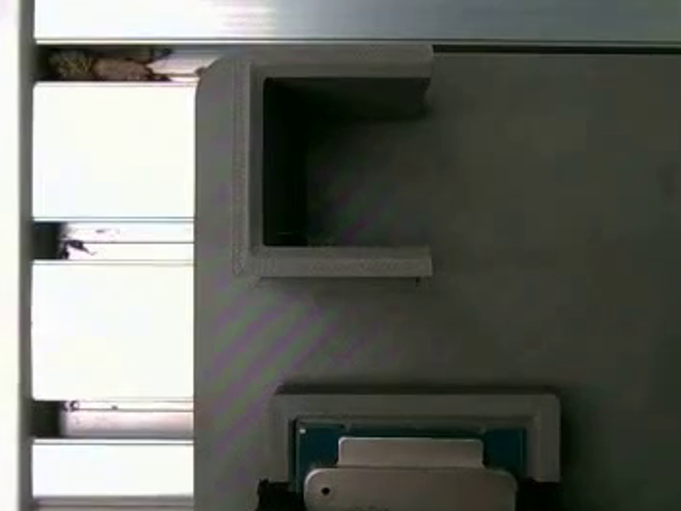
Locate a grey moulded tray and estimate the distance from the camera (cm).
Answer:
(621, 362), 16.1 cm

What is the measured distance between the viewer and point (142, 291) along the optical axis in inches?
6.76

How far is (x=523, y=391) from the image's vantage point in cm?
16.2

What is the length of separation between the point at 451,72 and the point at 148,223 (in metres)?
0.075

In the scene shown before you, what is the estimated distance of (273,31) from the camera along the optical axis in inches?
6.75

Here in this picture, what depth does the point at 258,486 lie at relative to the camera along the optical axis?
0.154 m

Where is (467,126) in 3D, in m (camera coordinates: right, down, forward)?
(0.027, -0.027, 0.163)

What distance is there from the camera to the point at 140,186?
172 mm

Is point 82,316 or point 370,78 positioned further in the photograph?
point 82,316

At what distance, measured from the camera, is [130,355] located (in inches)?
6.77

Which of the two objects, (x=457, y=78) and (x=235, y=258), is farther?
(x=457, y=78)

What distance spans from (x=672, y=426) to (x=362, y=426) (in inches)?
2.65

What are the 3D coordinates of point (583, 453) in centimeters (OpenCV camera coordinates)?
(5.2, 4.2, 16.2)

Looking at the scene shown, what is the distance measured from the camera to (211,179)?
0.165m

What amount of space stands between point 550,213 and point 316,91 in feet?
0.190

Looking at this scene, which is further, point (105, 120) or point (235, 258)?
point (105, 120)

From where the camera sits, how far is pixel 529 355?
0.531 feet

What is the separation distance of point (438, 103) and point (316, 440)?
74 mm
